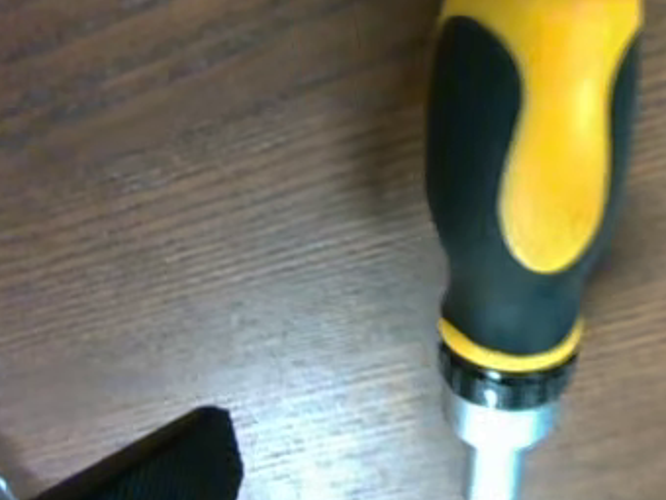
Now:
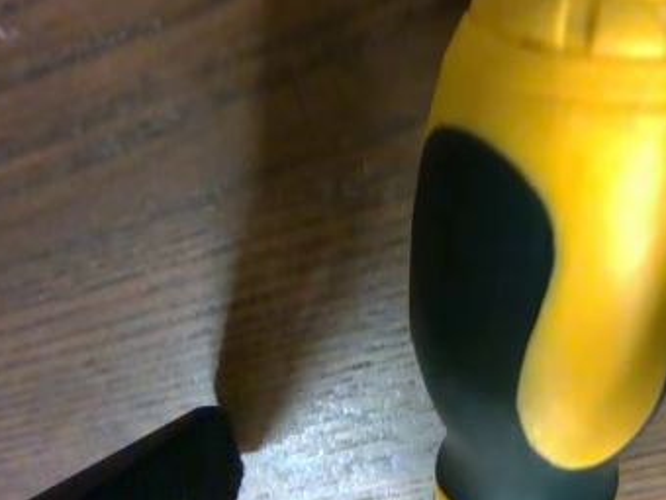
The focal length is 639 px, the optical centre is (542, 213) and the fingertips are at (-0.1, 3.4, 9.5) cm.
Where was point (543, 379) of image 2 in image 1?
[517, 196]
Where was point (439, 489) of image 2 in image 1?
[443, 319]
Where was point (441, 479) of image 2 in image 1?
[445, 310]
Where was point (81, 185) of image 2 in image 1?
[173, 93]
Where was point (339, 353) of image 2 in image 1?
[365, 234]
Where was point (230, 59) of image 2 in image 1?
out of view
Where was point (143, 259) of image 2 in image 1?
[217, 154]
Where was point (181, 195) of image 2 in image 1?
[249, 101]
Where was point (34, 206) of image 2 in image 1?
[136, 111]
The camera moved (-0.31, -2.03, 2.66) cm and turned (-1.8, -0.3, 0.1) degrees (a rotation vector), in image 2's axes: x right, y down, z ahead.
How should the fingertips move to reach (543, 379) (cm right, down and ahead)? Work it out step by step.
Same point in image 1: (517, 196)
Lens distortion: small
With the camera's turn undone = (517, 196) rotated by (1.8, 0.3, -0.1) degrees = (520, 176)
Disparity in y = 176 - 379 = -203 px
Pixels from centre = 176 - 213 = -37 px
Depth = (focal length × move down - pixels from centre × move ahead) / disparity = (639 × (-2.03) - (-37) × 2.66) / (-203) = (-1297.17 - (-98.42)) / (-203) = -1198.75 / (-203) = 5.9 cm
Right of the camera = (x - centre x) × depth / focal length = (543 - 542) × 5.9 / 639 = 0.0 cm
Down from the camera = (y - centre y) × depth / focal length = (379 - 213) × 5.9 / 639 = 1.5 cm
From the fingertips = (right, down, depth) - fingertips = (0.0, 1.5, 5.9) - (-0.1, 3.4, 9.5) = (0.1, -1.9, -3.6) cm
Between the fingers? no
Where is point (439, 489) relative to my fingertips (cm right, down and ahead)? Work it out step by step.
Same point in image 1: (443, 319)
Lens distortion: small
With the camera's turn undone = (443, 319) rotated by (1.8, 0.3, -0.1) degrees = (447, 299)
Disparity in y = 299 - 489 = -190 px
Pixels from centre = 299 - 213 = 86 px
Depth = (focal length × move down - pixels from centre × move ahead) / disparity = (639 × (-2.03) - 86 × 2.66) / (-190) = (-1297.17 - 228.76) / (-190) = -1525.93 / (-190) = 8.0 cm
Right of the camera = (x - centre x) × depth / focal length = (439 - 542) × 8.0 / 639 = -1.3 cm
Down from the camera = (y - centre y) × depth / focal length = (489 - 213) × 8.0 / 639 = 3.5 cm
From the fingertips = (right, down, depth) - fingertips = (-1.3, 3.5, 8.0) - (-0.1, 3.4, 9.5) = (-1.2, 0.1, -1.5) cm
Between the fingers? yes
